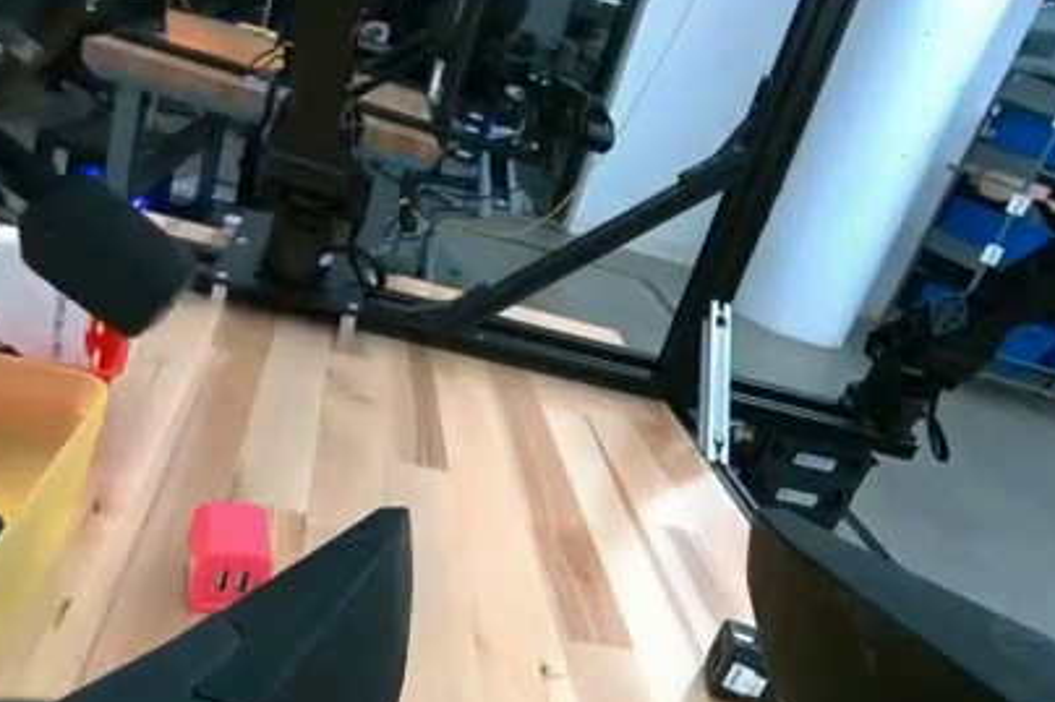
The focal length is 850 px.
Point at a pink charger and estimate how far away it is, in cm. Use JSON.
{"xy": [228, 523], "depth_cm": 38.6}
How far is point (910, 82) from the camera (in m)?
3.843
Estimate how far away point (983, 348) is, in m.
0.796
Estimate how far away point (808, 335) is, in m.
4.296
